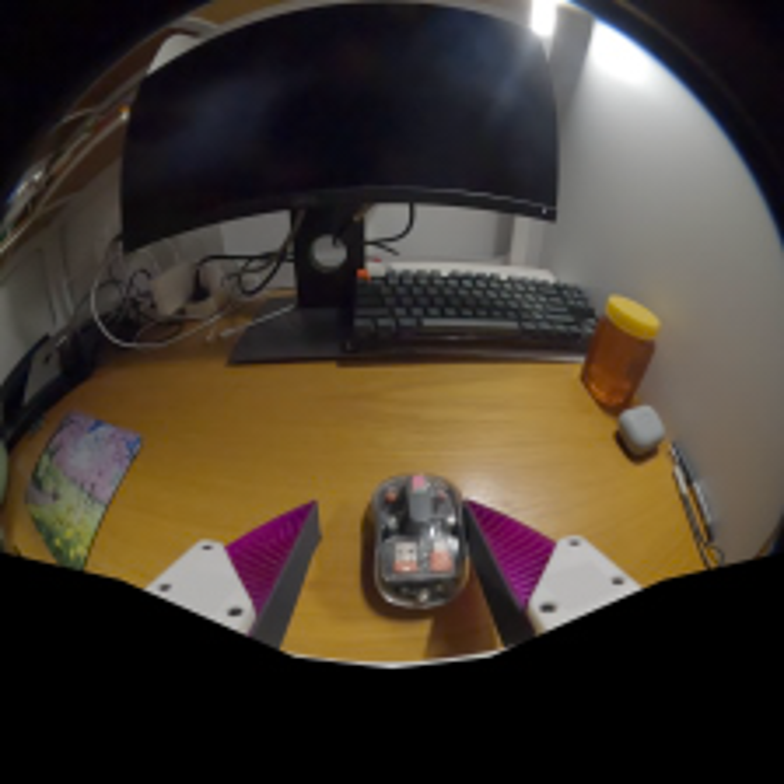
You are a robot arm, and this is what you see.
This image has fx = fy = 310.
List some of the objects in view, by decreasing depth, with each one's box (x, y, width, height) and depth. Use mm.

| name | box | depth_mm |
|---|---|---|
| black cable | [234, 252, 42, 24] | 526 |
| black keyboard | [350, 270, 245, 87] | 341 |
| orange bottle yellow lid | [606, 294, 56, 46] | 245 |

